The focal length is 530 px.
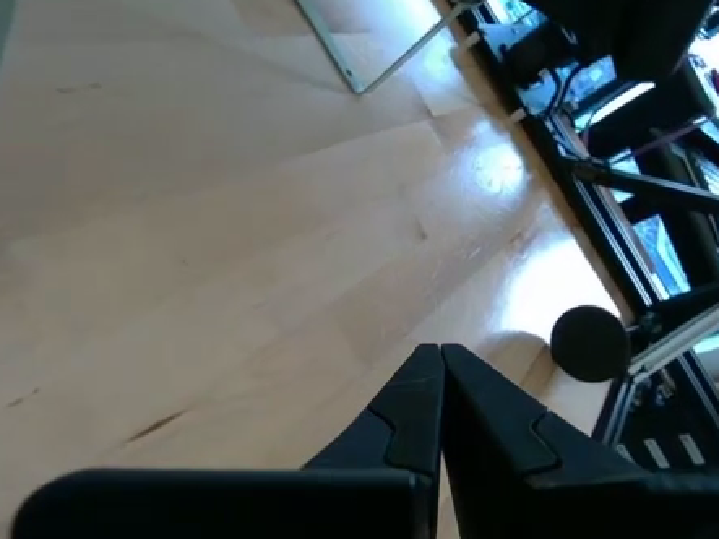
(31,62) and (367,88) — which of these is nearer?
(31,62)

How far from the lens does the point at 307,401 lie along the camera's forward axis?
0.288m

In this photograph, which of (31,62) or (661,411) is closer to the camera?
(31,62)

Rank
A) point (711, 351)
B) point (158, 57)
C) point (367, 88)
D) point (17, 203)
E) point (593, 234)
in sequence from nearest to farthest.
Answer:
1. point (17, 203)
2. point (158, 57)
3. point (367, 88)
4. point (593, 234)
5. point (711, 351)

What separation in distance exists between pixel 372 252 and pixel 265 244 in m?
0.087

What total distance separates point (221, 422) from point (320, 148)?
0.682 ft

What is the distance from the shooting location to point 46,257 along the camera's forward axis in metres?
0.233

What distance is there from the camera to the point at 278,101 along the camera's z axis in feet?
1.217

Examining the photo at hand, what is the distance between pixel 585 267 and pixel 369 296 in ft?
1.210

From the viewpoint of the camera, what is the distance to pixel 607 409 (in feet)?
1.673

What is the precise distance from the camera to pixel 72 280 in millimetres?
236

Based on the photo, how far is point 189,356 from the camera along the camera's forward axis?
0.256 meters

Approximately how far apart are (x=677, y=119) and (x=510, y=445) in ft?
3.332

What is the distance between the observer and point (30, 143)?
248 millimetres

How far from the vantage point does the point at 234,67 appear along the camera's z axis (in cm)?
35.6

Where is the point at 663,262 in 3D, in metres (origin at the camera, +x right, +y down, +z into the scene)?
(0.487, -0.012, 0.813)

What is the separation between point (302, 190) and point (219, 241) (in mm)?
79

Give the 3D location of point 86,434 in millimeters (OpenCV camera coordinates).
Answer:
(-109, 66, 215)

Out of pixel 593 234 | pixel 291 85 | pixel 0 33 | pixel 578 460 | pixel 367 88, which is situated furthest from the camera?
pixel 593 234

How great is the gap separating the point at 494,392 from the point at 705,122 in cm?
101.6

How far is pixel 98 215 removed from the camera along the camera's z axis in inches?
10.03

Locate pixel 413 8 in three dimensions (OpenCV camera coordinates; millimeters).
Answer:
(60, -287, 576)

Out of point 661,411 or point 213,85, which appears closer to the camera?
point 213,85
